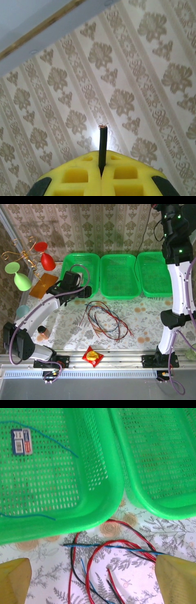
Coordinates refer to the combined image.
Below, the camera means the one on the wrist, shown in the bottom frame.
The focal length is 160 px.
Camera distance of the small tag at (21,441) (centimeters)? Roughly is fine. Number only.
29
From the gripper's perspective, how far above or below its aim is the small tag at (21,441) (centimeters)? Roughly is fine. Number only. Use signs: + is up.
5
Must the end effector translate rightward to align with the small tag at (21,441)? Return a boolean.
False
